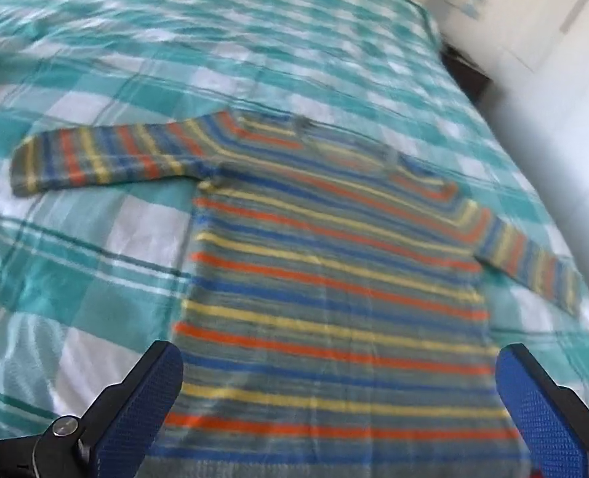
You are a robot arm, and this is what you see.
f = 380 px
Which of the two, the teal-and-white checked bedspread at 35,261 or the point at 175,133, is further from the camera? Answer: the point at 175,133
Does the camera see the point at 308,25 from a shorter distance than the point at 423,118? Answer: no
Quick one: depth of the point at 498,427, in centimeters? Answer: about 32.5 cm
